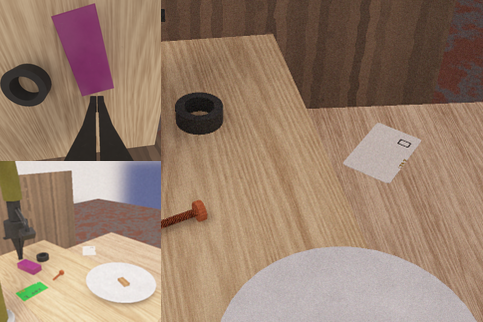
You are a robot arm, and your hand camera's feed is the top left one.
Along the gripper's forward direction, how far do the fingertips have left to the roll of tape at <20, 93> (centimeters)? 1.1 cm in the pointing direction.
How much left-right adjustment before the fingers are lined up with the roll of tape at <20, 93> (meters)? Maybe 0.097 m to the left.
